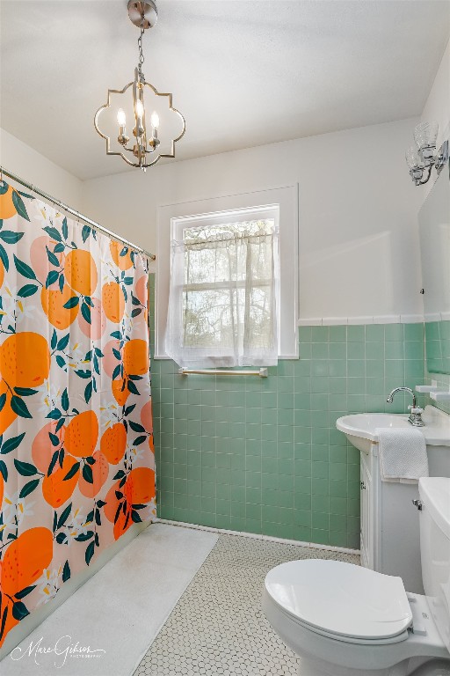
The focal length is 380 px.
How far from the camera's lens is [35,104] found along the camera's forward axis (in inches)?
79.0

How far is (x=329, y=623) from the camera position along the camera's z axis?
3.33ft

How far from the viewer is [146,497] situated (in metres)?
2.36

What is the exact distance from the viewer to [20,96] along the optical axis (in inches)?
76.6

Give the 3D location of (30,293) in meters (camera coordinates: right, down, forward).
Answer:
(-0.79, -0.18, 1.52)

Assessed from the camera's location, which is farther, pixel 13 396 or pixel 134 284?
pixel 134 284

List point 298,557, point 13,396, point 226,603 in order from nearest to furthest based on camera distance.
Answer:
point 13,396, point 226,603, point 298,557

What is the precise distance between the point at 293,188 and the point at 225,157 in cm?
53

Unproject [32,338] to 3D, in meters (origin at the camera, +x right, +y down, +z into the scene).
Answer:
(-0.79, 0.00, 1.53)

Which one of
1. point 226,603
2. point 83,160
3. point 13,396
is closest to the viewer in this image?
point 13,396

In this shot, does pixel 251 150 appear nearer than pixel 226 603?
No

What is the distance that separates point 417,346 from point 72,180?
260cm

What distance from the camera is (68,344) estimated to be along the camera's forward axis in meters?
1.75

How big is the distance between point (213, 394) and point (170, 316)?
60cm

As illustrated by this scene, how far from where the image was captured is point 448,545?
97cm

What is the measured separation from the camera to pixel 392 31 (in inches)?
61.9

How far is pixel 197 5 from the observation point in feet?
4.75

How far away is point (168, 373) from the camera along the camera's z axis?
8.48ft

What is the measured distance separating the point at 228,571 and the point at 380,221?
2.11 m

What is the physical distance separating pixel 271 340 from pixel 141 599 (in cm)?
150

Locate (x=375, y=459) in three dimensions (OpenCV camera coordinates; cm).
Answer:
(64, 52, 159)

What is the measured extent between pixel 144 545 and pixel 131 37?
8.55 feet

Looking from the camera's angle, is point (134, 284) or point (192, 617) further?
point (134, 284)
